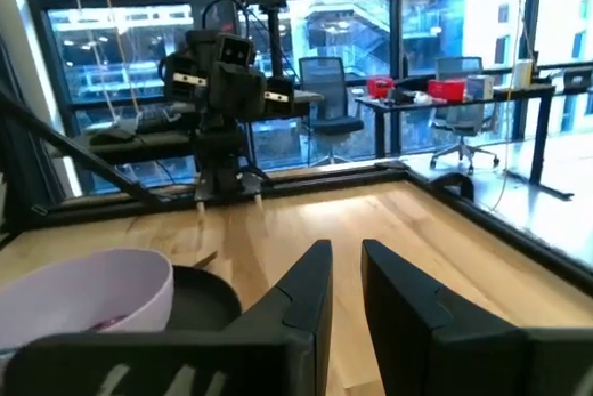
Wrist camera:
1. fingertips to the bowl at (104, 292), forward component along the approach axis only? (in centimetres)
20.8 centimetres.
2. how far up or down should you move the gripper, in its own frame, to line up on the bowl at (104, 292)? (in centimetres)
Down by 16.6 centimetres.
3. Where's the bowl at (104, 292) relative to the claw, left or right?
Left.
